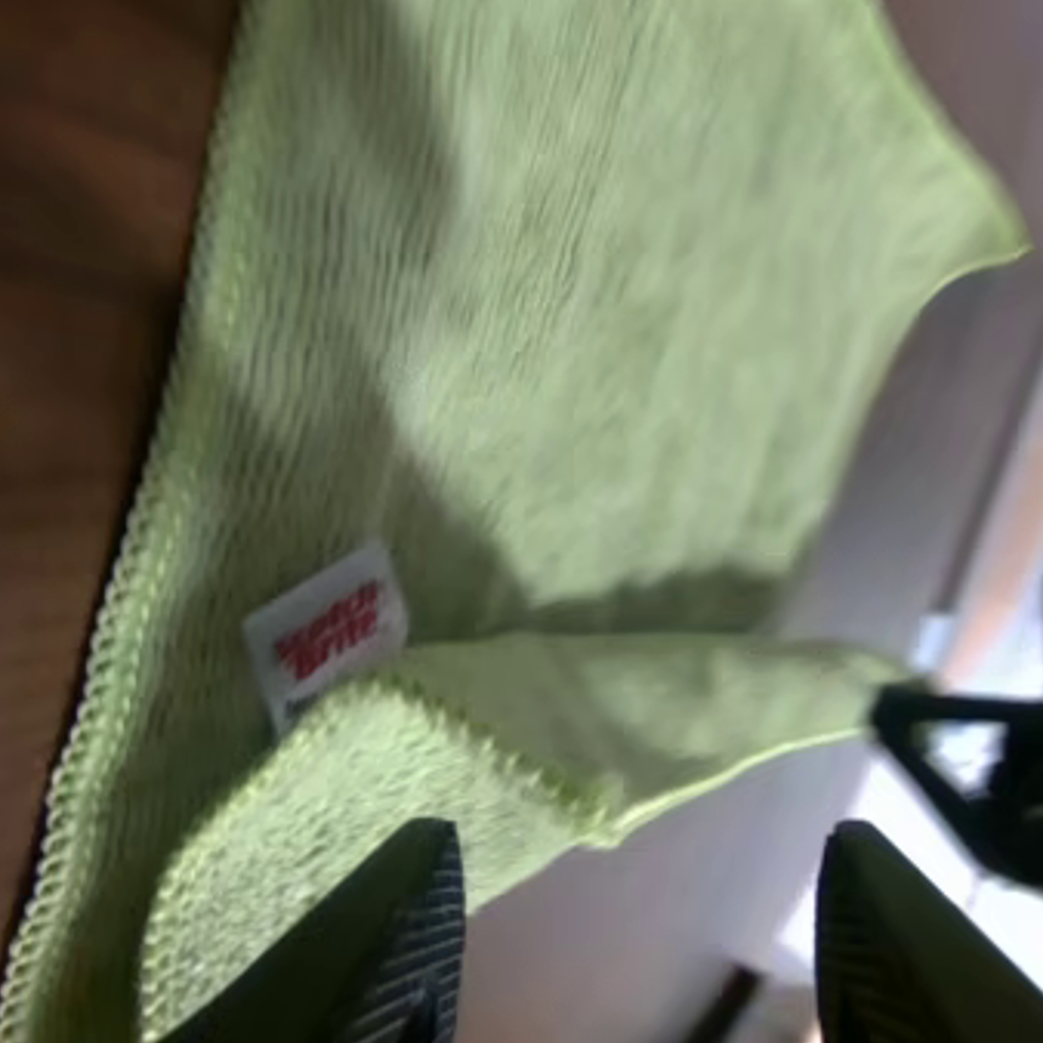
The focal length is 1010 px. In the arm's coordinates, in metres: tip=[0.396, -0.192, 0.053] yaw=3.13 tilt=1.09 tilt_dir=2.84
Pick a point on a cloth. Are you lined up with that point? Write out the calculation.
Cloth: at (600, 205)
Going straight down, the gripper lands at: (172, 637)
Offset right in the picture ≈ 0.096 m
Offset up in the picture ≈ 0.016 m
Picture right, in the arm's axes = (cos(yaw), sin(yaw)) = (cos(3.13), sin(3.13)) = (-1.000, 0.012)
Picture up, in the arm's axes = (-sin(yaw), cos(yaw)) = (-0.012, -1.000)
Move = offset right × picture right + offset up × picture up = 0.096 × (-1.000, 0.012) + 0.016 × (-0.012, -1.000) = (-0.096, -0.015) m
Goal = tip + move = (0.396, -0.192) + (-0.096, -0.015) = (0.300, -0.207) m
Length of the move = √((-0.096)² + (-0.015)²) = 0.097 m
Lined up (within 0.02 m)? 0.097 ≥ 0.02, so no
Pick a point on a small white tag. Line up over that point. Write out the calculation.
Small white tag: at (331, 624)
Going straight down, the gripper lands at: (172, 637)
Offset right in the picture ≈ 0.020 m
Offset up in the picture ≈ -0.016 m
Picture right, in the arm's axes = (cos(yaw), sin(yaw)) = (cos(3.13), sin(3.13)) = (-1.000, 0.012)
Picture up, in the arm's axes = (-sin(yaw), cos(yaw)) = (-0.012, -1.000)
Move = offset right × picture right + offset up × picture up = 0.020 × (-1.000, 0.012) + (-0.016) × (-0.012, -1.000) = (-0.020, 0.016) m
Goal = tip + move = (0.396, -0.192) + (-0.020, 0.016) = (0.376, -0.176) m
Length of the move = √((-0.020)² + 0.016²) = 0.026 m
Already lined up (within 0.02 m)? 0.026 ≥ 0.02, so no
